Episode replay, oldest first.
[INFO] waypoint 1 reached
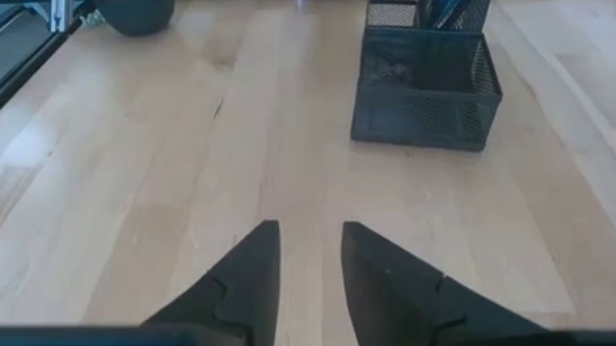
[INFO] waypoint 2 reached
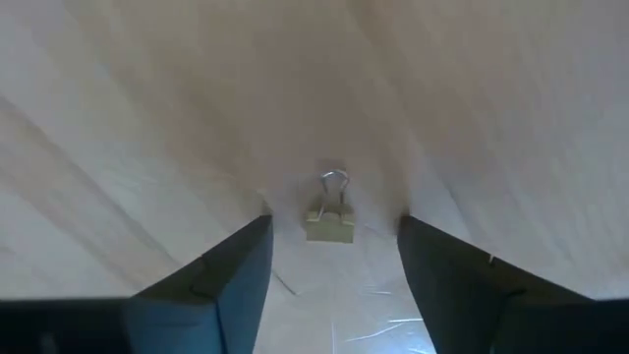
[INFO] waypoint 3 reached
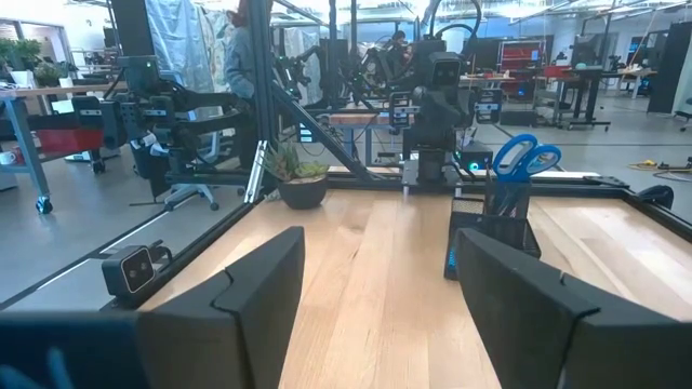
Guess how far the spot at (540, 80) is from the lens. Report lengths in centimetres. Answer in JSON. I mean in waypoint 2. {"answer_cm": 9.0}
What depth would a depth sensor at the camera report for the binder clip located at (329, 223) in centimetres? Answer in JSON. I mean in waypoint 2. {"answer_cm": 10.5}
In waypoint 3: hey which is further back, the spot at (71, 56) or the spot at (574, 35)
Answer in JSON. {"answer": "spot at (574, 35)"}
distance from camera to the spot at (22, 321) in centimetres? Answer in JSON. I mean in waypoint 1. {"answer_cm": 23.6}
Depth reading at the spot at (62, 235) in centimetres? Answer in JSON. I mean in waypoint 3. {"answer_cm": 237.8}
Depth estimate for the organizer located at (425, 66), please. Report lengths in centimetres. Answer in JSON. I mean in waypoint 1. {"answer_cm": 40.6}
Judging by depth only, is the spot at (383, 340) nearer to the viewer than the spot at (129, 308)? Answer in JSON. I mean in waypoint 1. {"answer": true}
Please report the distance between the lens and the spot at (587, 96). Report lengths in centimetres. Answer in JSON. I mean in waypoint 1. {"answer_cm": 39.6}
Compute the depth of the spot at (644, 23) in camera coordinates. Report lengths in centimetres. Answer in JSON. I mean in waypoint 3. {"answer_cm": 441.3}
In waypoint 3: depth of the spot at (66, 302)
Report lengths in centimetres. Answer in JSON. {"answer_cm": 169.8}
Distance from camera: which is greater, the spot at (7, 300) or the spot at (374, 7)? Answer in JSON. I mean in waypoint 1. {"answer": "spot at (374, 7)"}
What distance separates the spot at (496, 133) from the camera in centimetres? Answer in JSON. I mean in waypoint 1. {"answer_cm": 36.1}
